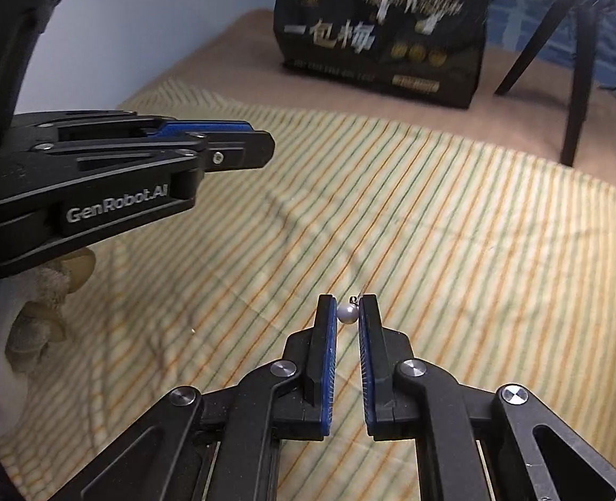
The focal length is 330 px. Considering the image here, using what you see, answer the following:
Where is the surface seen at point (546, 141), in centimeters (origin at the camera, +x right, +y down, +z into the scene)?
(22.3, -10.0, 23.7)

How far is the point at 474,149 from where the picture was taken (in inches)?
9.16

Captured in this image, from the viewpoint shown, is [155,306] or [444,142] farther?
[444,142]

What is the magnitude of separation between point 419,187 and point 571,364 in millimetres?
159

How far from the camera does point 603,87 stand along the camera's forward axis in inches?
11.07

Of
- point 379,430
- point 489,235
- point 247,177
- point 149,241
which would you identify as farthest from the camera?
point 247,177

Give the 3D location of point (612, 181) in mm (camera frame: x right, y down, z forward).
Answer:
(273, -55, 196)

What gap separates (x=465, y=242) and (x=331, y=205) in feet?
0.31

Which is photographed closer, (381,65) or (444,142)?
(444,142)

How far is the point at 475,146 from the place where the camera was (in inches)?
9.16

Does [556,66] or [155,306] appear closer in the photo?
[155,306]

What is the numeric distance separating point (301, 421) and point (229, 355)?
0.401ft

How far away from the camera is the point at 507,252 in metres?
0.18

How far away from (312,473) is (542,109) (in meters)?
0.38

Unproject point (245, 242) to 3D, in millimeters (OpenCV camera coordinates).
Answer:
(-42, -5, 222)

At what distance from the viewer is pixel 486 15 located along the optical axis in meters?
0.20

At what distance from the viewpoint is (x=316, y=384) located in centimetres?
7.6

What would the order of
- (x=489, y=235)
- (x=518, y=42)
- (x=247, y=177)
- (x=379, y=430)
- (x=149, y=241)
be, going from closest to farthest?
(x=379, y=430) < (x=489, y=235) < (x=149, y=241) < (x=247, y=177) < (x=518, y=42)

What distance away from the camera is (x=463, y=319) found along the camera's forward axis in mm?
165

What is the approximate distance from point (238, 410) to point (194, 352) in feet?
0.43

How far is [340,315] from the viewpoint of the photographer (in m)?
0.12

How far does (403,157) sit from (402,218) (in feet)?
0.20

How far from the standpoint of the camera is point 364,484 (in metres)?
0.13
